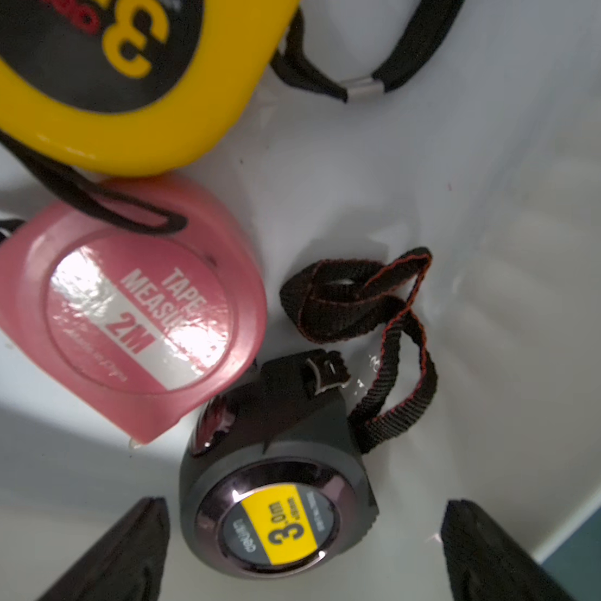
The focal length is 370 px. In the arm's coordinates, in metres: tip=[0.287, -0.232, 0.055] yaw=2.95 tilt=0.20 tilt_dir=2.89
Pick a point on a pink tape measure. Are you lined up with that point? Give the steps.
Pink tape measure: at (129, 310)
Where the gripper would land: (304, 506)
Offset right in the image: about -0.038 m
Offset up in the image: about 0.052 m
Image right, in the arm's axes = (cos(yaw), sin(yaw)) = (cos(2.95), sin(2.95)) = (-0.982, 0.190)
Image up, in the arm's axes = (-sin(yaw), cos(yaw)) = (-0.190, -0.982)
Move = offset right * image right + offset up * image up = -0.038 * (-0.982, 0.190) + 0.052 * (-0.190, -0.982) = (0.027, -0.058) m
Goal = tip + move = (0.287, -0.232) + (0.027, -0.058) = (0.314, -0.290) m
Distance to move = sqrt(0.027^2 + (-0.058)^2) = 0.064 m
Lined up (within 0.02 m)? 0.064 >= 0.02, so no
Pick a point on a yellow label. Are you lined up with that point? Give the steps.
Yellow label: at (276, 496)
Where the gripper would land: (304, 506)
Offset right in the image: about -0.007 m
Offset up in the image: about 0.006 m
Image right, in the arm's axes = (cos(yaw), sin(yaw)) = (cos(2.95), sin(2.95)) = (-0.982, 0.190)
Image up, in the arm's axes = (-sin(yaw), cos(yaw)) = (-0.190, -0.982)
Move = offset right * image right + offset up * image up = -0.007 * (-0.982, 0.190) + 0.006 * (-0.190, -0.982) = (0.006, -0.007) m
Goal = tip + move = (0.287, -0.232) + (0.006, -0.007) = (0.293, -0.239) m
Distance to move = sqrt(0.006^2 + (-0.007)^2) = 0.009 m
Lined up (within 0.02 m)? 0.009 < 0.02, so yes
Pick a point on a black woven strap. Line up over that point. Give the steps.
Black woven strap: at (378, 316)
Where the gripper would land: (304, 506)
Offset right in the image: about 0.028 m
Offset up in the image: about 0.038 m
Image right, in the arm's axes = (cos(yaw), sin(yaw)) = (cos(2.95), sin(2.95)) = (-0.982, 0.190)
Image up, in the arm's axes = (-sin(yaw), cos(yaw)) = (-0.190, -0.982)
Move = offset right * image right + offset up * image up = 0.028 * (-0.982, 0.190) + 0.038 * (-0.190, -0.982) = (-0.035, -0.032) m
Goal = tip + move = (0.287, -0.232) + (-0.035, -0.032) = (0.252, -0.264) m
Distance to move = sqrt((-0.035)^2 + (-0.032)^2) = 0.047 m
Lined up already (within 0.02 m)? 0.047 >= 0.02, so no
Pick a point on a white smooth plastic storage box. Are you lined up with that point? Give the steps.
White smooth plastic storage box: at (581, 253)
Where the gripper would land: (304, 506)
Offset right in the image: about 0.073 m
Offset up in the image: about 0.060 m
Image right, in the arm's axes = (cos(yaw), sin(yaw)) = (cos(2.95), sin(2.95)) = (-0.982, 0.190)
Image up, in the arm's axes = (-sin(yaw), cos(yaw)) = (-0.190, -0.982)
Move = offset right * image right + offset up * image up = 0.073 * (-0.982, 0.190) + 0.060 * (-0.190, -0.982) = (-0.083, -0.045) m
Goal = tip + move = (0.287, -0.232) + (-0.083, -0.045) = (0.204, -0.277) m
Distance to move = sqrt((-0.083)^2 + (-0.045)^2) = 0.094 m
Lined up (within 0.02 m)? 0.094 >= 0.02, so no
